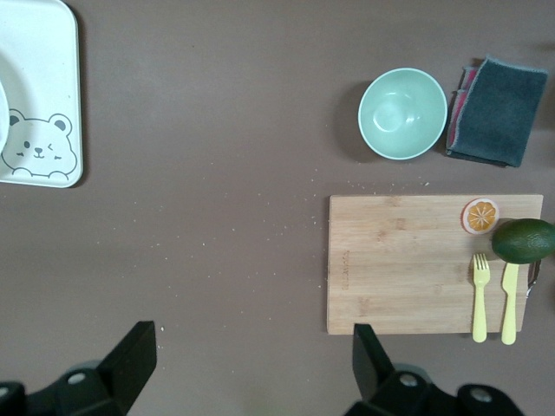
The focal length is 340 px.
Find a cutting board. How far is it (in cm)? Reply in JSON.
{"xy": [401, 250], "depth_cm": 52.9}
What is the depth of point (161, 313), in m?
0.571
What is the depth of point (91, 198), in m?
0.528
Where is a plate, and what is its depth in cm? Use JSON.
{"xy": [41, 155], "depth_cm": 51.1}
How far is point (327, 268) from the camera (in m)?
0.550
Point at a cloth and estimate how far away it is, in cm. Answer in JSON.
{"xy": [499, 94], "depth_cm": 47.8}
